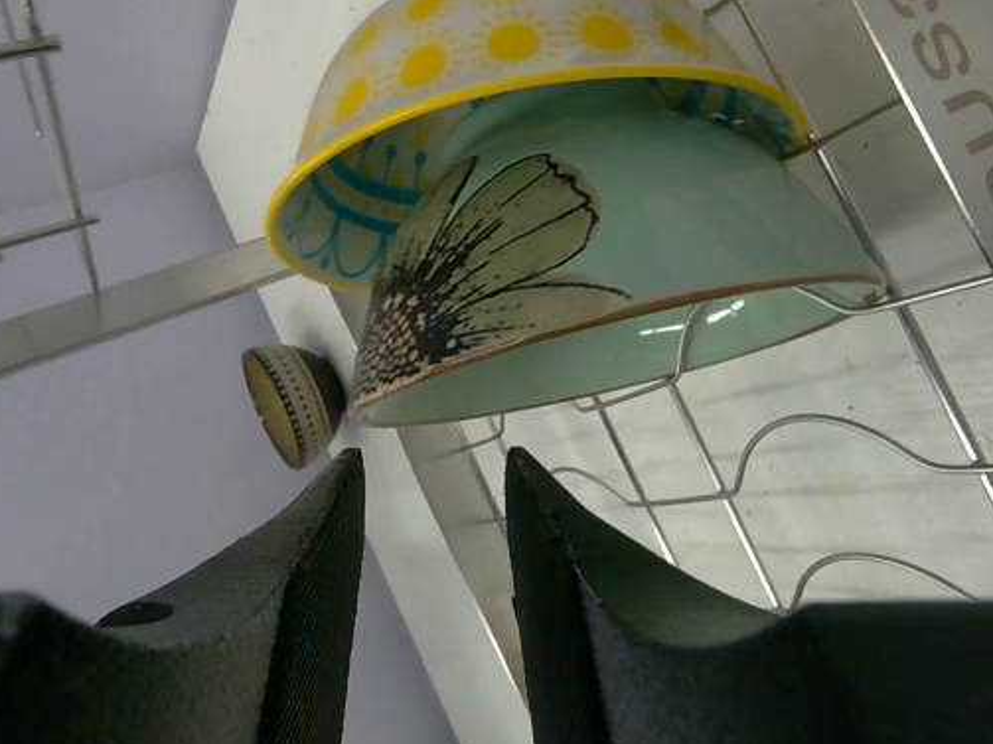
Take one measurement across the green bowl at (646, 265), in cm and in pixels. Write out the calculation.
True span ≈ 8.7 cm
Opposite edges: (376, 282), (806, 189)
Span in pixels = √((806 − 376)² + (282 − 189)²) = 440 px
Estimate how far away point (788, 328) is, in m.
0.20
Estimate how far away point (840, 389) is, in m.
0.24
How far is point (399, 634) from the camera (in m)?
0.81
